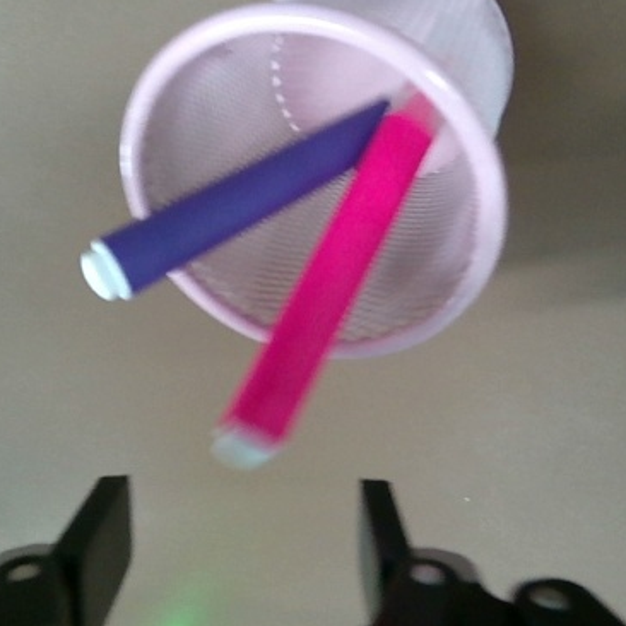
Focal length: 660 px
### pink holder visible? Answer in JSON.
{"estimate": true}

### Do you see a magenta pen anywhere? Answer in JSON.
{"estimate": true}

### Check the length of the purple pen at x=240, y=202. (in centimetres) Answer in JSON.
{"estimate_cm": 7.2}

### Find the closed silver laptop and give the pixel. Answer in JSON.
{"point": null}

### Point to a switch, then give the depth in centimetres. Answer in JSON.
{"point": null, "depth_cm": null}

